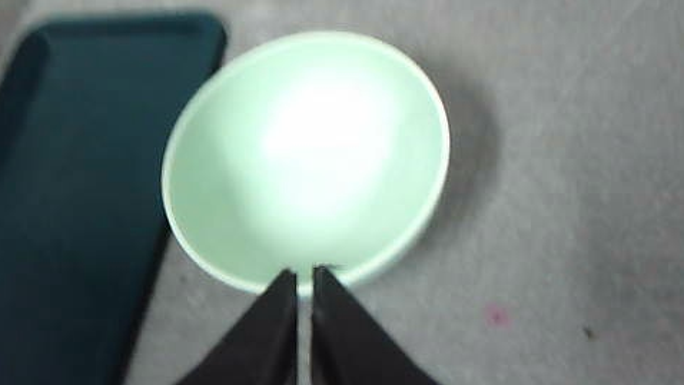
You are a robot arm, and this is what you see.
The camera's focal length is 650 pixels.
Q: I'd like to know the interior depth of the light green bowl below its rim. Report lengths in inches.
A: about 2 inches
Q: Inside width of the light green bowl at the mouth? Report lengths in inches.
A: about 5 inches
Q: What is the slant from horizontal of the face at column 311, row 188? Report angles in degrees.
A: about 2°
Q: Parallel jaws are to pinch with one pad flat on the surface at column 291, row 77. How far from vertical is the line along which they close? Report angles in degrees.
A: about 64°
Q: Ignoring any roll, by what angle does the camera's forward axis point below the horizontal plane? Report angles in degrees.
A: about 61°
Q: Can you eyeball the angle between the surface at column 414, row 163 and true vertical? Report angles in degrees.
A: about 33°
